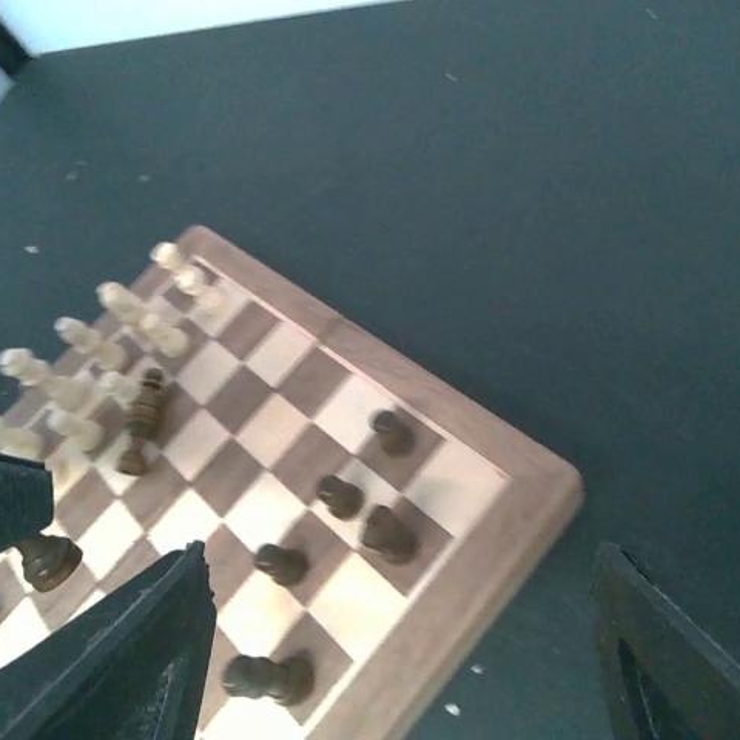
The forward offset of the board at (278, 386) from the gripper's fingertips along the approach axis is 8 inches.
The forward offset of the dark pawn at (285, 682) from the gripper's fingertips along the approach axis is 3 inches.
Relative to the gripper, the dark pawn at (285, 682) is on the left.
The left-right offset of the board with respect to the end effector is 2 inches left.
